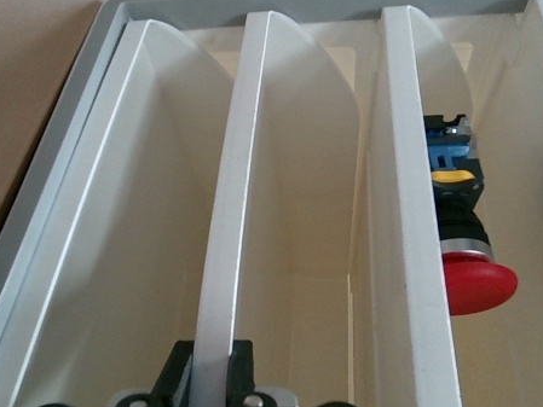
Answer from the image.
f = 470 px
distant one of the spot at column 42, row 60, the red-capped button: spot at column 42, row 60
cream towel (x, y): Not in frame
